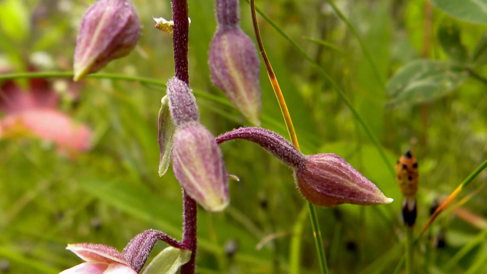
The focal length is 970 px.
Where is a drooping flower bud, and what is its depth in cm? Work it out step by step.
Pixel: (314, 171)
Opposite edges: (228, 131), (382, 204)
Size in pixels = sqrt((382 - 228)^2 + (204 - 131)^2) = 170 px
Real size ≈ 2.9 cm
Distance = focal length * real size / size in pixels = 970 * 2.9 / 170 = 16.5 cm
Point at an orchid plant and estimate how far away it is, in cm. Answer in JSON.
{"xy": [203, 176], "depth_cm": 15.1}
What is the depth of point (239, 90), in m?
0.153
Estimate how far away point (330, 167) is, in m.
0.164
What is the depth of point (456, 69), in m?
0.235
